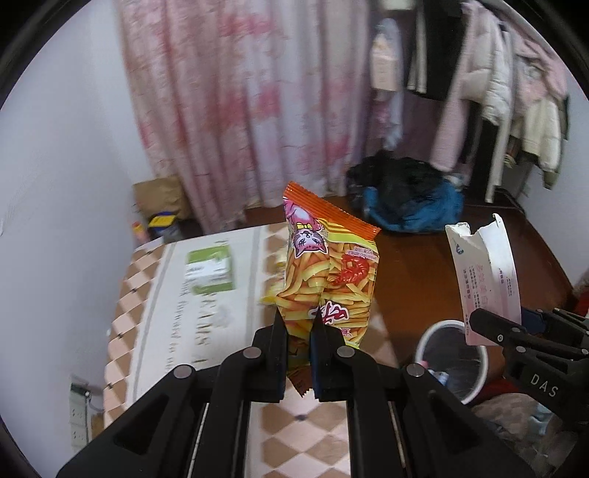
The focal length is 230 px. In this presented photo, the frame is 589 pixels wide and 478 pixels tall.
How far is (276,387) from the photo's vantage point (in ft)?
0.204

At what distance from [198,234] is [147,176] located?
462 mm

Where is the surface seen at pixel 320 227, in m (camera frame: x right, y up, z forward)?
(0.013, 0.012, 0.123)

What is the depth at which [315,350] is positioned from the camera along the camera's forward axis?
8.0 centimetres

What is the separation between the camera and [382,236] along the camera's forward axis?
1125 mm

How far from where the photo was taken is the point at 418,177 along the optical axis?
3.050ft

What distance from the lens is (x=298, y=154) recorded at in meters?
0.997

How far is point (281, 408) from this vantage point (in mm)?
281

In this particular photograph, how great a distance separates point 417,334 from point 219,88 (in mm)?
1246

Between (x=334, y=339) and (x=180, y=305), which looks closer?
(x=334, y=339)

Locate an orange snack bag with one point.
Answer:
(327, 272)

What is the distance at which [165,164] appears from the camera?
997 mm

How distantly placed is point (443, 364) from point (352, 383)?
0.793 metres

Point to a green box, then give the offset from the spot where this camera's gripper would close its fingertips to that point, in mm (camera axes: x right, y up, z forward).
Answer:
(209,272), offset (-159, -8, 262)

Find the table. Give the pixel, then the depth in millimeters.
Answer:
(206, 316), 395 millimeters

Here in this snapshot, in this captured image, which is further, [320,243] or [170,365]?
[170,365]

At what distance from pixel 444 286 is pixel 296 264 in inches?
41.81

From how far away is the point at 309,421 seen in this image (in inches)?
10.41

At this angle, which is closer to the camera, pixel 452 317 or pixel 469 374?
pixel 469 374

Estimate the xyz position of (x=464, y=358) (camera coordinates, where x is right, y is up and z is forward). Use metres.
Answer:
(0.519, -0.337, 0.490)
